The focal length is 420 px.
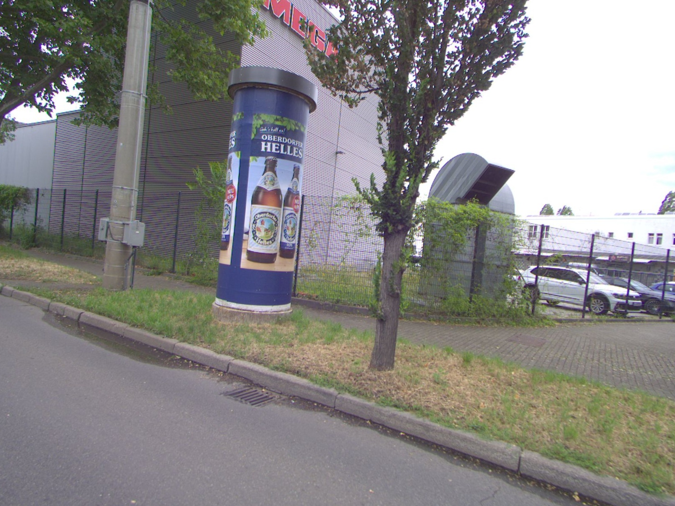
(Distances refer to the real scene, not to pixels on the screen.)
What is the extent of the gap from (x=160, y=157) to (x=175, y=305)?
12821mm

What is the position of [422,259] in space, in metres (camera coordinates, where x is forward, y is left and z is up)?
(9.94, -2.06, -0.14)

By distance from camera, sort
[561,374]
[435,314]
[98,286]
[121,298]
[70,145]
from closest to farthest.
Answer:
[561,374] → [121,298] → [98,286] → [435,314] → [70,145]

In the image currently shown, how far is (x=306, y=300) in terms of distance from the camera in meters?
10.5

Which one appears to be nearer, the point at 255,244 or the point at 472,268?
the point at 255,244

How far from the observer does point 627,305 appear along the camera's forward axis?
45.8 feet

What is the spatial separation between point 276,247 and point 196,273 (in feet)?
21.2

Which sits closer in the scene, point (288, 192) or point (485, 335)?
point (288, 192)

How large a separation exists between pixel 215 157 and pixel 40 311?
10.2 m

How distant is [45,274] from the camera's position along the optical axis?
36.0ft

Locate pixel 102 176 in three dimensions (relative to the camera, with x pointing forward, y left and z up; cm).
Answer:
(2137, 1187, 369)

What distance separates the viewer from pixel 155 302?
8.13 meters

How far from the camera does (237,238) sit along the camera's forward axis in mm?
7078

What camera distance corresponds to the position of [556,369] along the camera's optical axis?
671cm

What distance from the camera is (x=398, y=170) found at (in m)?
5.01

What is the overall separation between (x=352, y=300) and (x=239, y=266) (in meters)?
4.36

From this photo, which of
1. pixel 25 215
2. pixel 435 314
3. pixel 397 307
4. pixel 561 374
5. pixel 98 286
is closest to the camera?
pixel 397 307

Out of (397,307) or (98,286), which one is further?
(98,286)

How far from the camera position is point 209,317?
7214 mm

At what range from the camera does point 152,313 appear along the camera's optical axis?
23.8ft

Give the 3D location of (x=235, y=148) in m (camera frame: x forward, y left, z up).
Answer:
(7.20, 1.74, 1.72)

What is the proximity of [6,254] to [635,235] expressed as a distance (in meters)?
69.8

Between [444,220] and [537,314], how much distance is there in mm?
4542
